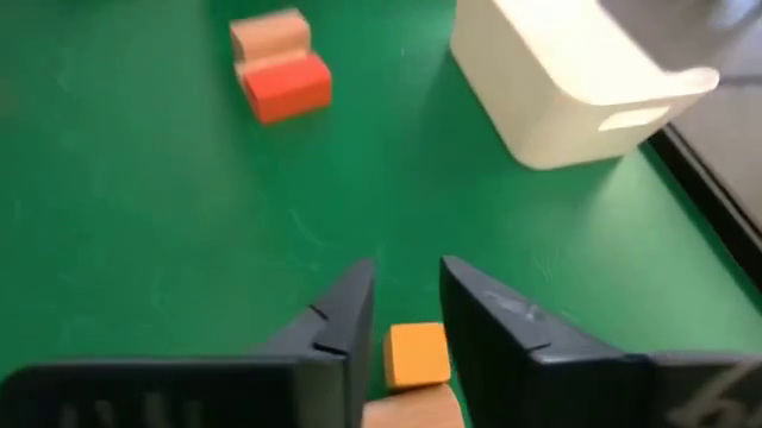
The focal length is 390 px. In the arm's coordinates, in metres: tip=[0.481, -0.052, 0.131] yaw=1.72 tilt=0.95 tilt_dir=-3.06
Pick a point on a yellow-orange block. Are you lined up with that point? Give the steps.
Yellow-orange block: pixel (417, 354)
Where the gripper would land if lowered vertically: (373, 375)
Gap right in the image ≈ 0.020 m
Gap up in the image ≈ 0.005 m
Image right, in the arm's axes = (cos(yaw), sin(yaw)) = (cos(1.72), sin(1.72)) = (-0.149, 0.989)
Image up, in the arm's axes = (-sin(yaw), cos(yaw)) = (-0.989, -0.149)
Move = gap right * image right + gap up * image up = 0.020 * (-0.149, 0.989) + 0.005 * (-0.989, -0.149) = (-0.008, 0.019) m
Target = tip + move = (0.481, -0.052) + (-0.008, 0.019) = (0.473, -0.033) m
Length of the move = sqrt((-0.008)^2 + 0.019^2) = 0.021 m
Lined up (within 0.02 m)? 0.021 >= 0.02, so no
